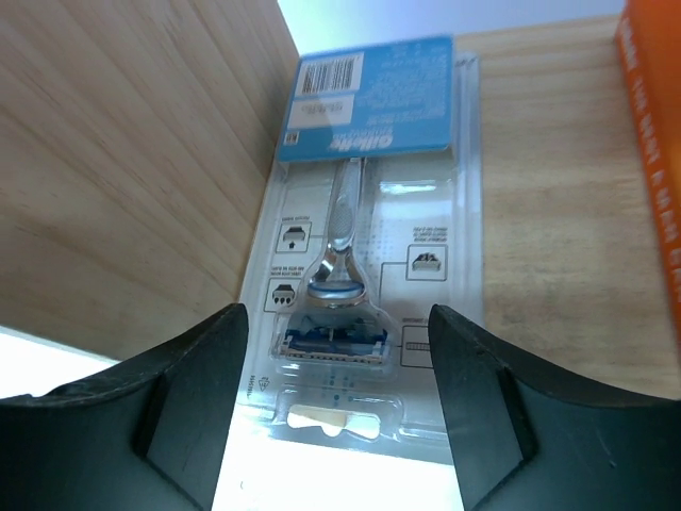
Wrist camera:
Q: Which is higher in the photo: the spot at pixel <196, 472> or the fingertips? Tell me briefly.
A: In the photo, the fingertips appear higher than the spot at pixel <196, 472>.
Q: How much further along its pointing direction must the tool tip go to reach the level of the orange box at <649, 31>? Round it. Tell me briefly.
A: 10 centimetres in the pointing direction.
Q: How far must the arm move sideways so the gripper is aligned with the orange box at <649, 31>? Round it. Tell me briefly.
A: I'd say 13 centimetres right.
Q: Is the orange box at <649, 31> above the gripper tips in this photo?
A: Yes.
